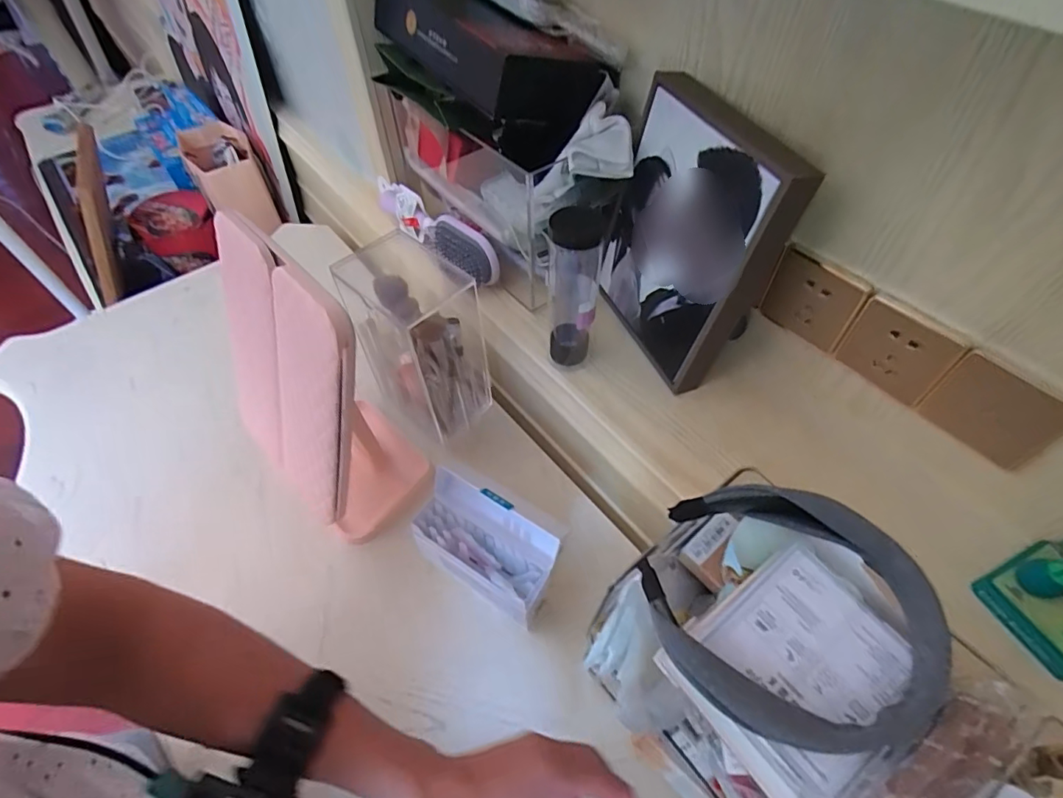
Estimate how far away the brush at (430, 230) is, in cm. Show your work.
Opposite edges: (377, 185), (500, 274)
Physical size across the view ≈ 20.3 cm
Size in the image = √((500 - 377)² + (274 - 185)²) = 152 px
Focal length ≈ 530 px
Distance = focal length · physical size / size in the image = 530 · 20.3 / 152 = 70.8 cm
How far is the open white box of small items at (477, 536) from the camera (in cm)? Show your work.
Opposite edges: (424, 504), (544, 590)
Physical size across the view ≈ 15.1 cm
Size in the image = √((544 - 424)² + (590 - 504)²) = 148 px
Distance = focal length · physical size / size in the image = 530 · 15.1 / 148 = 54.1 cm
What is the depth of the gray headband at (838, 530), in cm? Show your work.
Opposite edges: (652, 619), (946, 621)
Physical size across the view ≈ 16.5 cm
Size in the image = √((946 - 652)² + (621 - 619)²) = 294 px
Distance = focal length · physical size / size in the image = 530 · 16.5 / 294 = 29.7 cm
